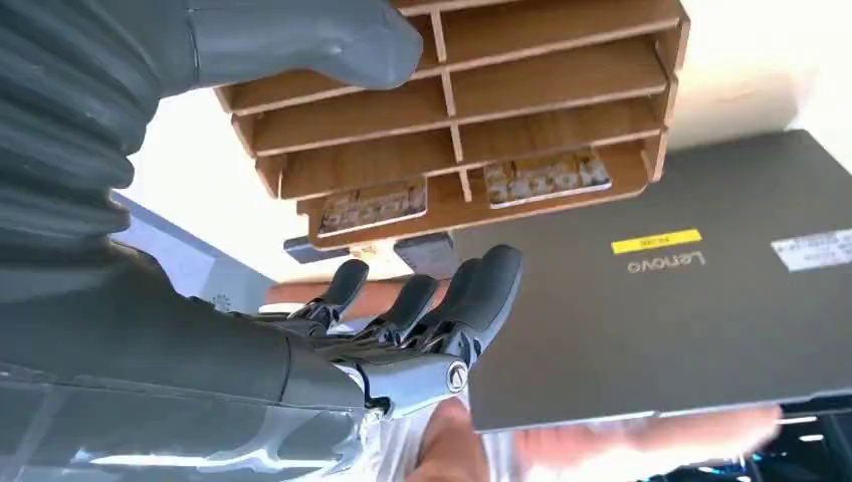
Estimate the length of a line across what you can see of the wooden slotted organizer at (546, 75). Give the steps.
Actual size ≈ 20.5 cm
Edge pixels: (246, 145), (677, 70)
Size in pixels = √((677 − 246)² + (145 − 70)²) = 437 px
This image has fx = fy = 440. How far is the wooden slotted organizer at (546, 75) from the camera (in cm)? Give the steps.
Distance from the camera = focal length × actual size ÷ size in pixels = 440 × 20.5 ÷ 437 = 20.6 cm
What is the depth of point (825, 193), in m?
0.363
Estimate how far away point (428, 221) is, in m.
0.243
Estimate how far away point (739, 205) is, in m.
0.376
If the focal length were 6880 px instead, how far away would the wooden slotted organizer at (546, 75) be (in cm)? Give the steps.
Distance from the camera = focal length × actual size ÷ size in pixels = 6880 × 20.5 ÷ 437 = 322.7 cm
